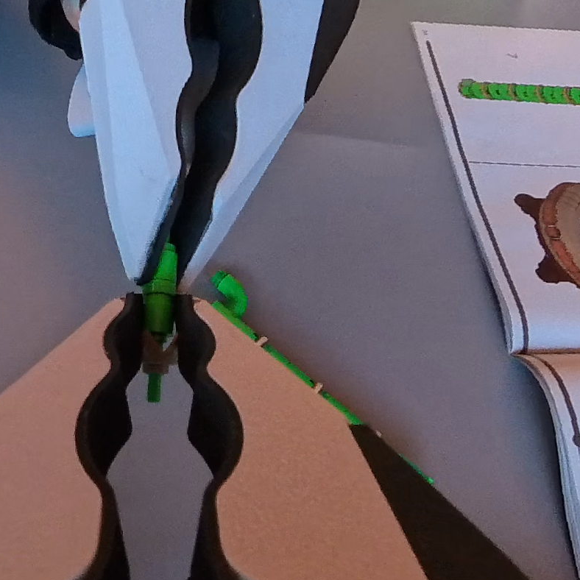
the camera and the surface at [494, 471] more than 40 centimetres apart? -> no
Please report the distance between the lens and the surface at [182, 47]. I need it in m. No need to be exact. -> around 0.15 metres
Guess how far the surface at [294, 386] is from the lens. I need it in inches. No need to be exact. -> around 4 inches
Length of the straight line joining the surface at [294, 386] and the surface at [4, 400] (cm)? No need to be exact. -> around 5 centimetres
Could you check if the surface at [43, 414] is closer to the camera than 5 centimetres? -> no
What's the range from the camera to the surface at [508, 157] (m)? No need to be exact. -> around 0.33 metres
